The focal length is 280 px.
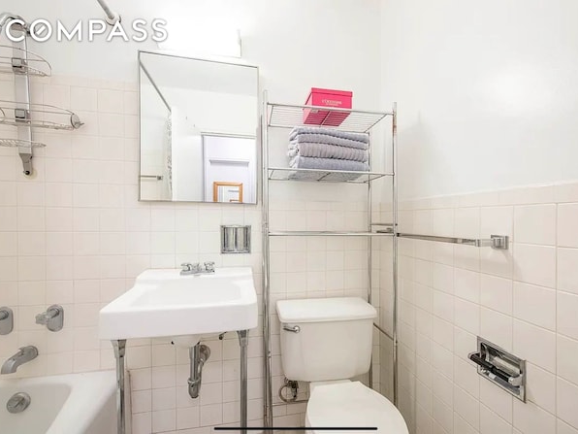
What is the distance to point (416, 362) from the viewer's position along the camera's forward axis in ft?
4.05

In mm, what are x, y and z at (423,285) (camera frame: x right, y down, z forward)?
(583, 298, 1191)

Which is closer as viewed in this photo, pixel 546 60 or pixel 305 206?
pixel 546 60

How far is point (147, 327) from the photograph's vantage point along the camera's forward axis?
0.86 meters

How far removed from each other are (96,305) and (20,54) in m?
1.11

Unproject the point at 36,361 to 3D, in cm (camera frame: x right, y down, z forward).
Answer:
(-110, 63, 124)

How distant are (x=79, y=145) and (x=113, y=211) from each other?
324 mm

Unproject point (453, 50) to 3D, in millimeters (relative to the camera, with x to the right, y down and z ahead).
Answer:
(616, -621, 1026)

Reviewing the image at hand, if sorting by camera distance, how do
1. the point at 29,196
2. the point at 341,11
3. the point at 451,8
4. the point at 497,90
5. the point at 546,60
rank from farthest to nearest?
the point at 341,11 > the point at 29,196 > the point at 451,8 > the point at 497,90 > the point at 546,60

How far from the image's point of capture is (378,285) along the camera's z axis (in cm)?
154

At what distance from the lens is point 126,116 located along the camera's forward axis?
130cm

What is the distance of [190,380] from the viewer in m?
1.19

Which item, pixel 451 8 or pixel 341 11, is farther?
pixel 341 11

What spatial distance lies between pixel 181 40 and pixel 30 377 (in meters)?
1.66

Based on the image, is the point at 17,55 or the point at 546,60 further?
the point at 17,55

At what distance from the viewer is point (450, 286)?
1.03 meters

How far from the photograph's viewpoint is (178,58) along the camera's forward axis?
1.34 m

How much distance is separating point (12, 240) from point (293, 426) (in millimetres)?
1570

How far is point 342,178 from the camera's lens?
1.37 metres

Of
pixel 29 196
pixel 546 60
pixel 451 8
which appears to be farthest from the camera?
pixel 29 196

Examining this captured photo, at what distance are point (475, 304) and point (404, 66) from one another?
43.2 inches

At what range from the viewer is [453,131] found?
1.03 metres

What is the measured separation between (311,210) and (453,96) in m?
0.78
